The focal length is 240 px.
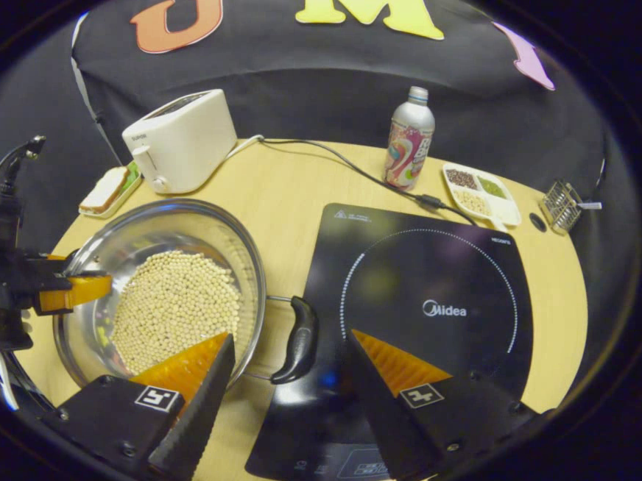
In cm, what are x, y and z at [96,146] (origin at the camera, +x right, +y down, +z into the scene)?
(-74.7, -38.7, 46.8)

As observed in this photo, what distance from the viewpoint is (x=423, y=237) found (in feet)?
0.848

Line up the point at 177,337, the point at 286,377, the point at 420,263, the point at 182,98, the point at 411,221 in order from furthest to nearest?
the point at 182,98 → the point at 411,221 → the point at 420,263 → the point at 177,337 → the point at 286,377

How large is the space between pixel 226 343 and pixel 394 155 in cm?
35.9

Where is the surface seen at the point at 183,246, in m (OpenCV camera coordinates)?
(-0.157, 0.008, 0.240)

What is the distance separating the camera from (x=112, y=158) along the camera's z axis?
1.816ft

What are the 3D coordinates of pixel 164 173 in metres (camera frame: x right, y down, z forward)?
(-0.252, -0.129, 0.316)

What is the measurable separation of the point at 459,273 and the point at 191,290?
28.7 centimetres

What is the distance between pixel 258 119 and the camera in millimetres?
504

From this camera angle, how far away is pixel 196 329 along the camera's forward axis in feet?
0.627

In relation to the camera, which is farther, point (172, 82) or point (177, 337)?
point (172, 82)

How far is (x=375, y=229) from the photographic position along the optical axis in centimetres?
27.0

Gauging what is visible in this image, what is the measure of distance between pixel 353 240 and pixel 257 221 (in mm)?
151

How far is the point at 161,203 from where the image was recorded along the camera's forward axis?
0.215 meters

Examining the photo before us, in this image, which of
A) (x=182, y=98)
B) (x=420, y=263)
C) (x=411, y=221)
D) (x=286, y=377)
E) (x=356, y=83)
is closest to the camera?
(x=286, y=377)

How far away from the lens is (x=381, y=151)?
479mm

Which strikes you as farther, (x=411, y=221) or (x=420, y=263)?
(x=411, y=221)

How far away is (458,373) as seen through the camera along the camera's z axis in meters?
0.154

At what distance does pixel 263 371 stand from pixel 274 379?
0.050m

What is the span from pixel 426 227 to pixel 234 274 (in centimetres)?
22.7

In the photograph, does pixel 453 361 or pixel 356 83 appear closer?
pixel 453 361

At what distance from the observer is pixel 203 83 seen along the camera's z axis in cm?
40.0

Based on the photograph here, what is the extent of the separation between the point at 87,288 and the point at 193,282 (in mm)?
129
